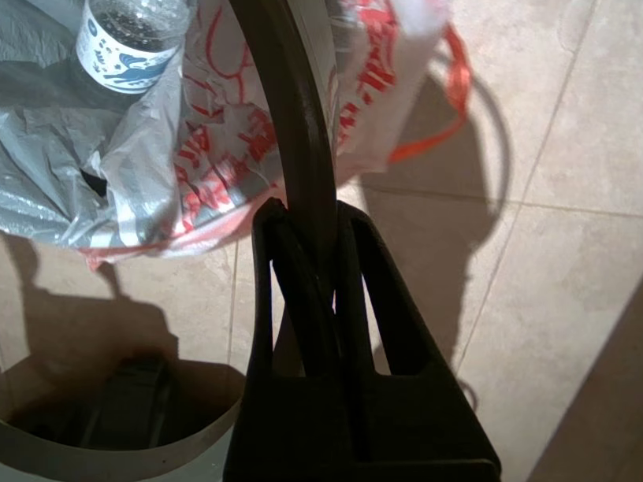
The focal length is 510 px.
distance from camera to the point at [577, 372]: 28 inches.
the point at [459, 113] z-depth: 20 inches.
depth at the point at [640, 267]: 24 inches.
